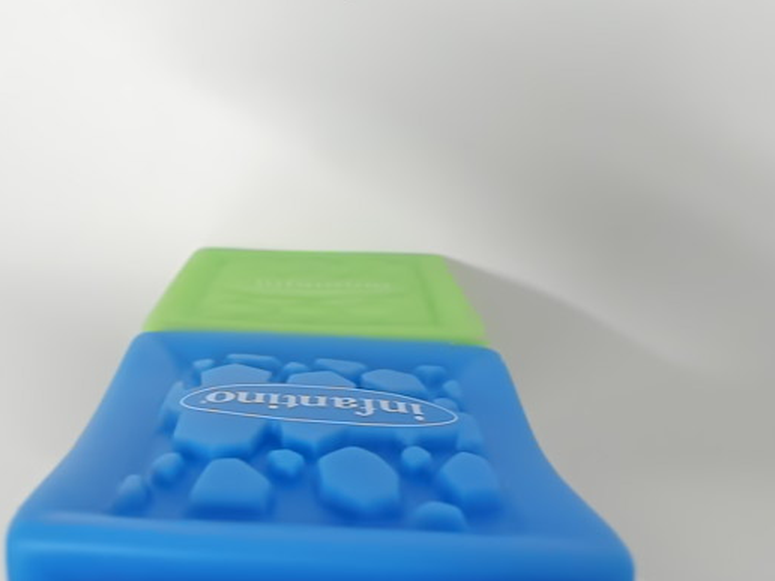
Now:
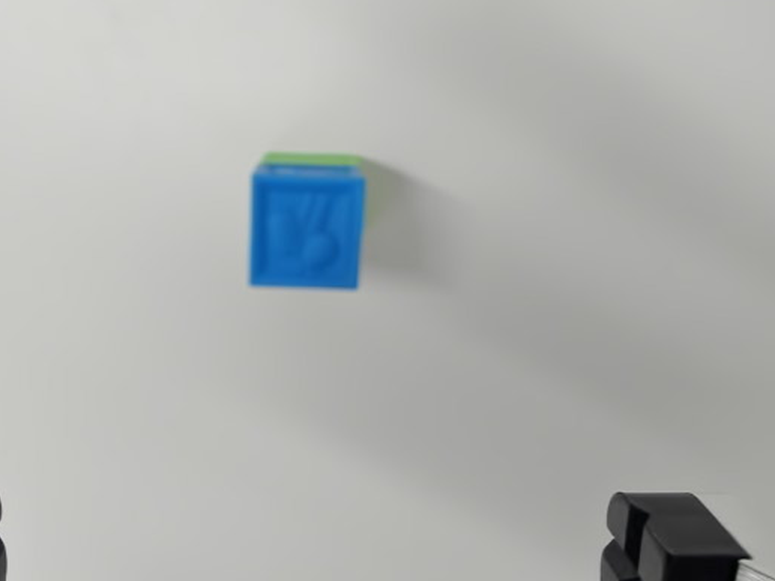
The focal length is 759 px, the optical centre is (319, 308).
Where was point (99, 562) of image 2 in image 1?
out of view
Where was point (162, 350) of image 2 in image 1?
out of view
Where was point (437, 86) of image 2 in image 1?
[687, 59]
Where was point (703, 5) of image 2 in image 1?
out of view
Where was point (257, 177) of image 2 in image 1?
[34, 539]
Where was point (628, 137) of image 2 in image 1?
out of view
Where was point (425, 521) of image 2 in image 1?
out of view
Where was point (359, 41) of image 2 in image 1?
out of view
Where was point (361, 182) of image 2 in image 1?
[593, 546]
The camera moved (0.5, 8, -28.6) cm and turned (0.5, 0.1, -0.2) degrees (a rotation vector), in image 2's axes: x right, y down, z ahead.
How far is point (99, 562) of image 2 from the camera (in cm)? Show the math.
Same point in image 1: out of view, so can't triangulate
Depth by eye: about 52.7 cm
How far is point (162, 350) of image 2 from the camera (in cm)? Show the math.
Same point in image 1: out of view, so can't triangulate
Depth by eye: about 48.4 cm
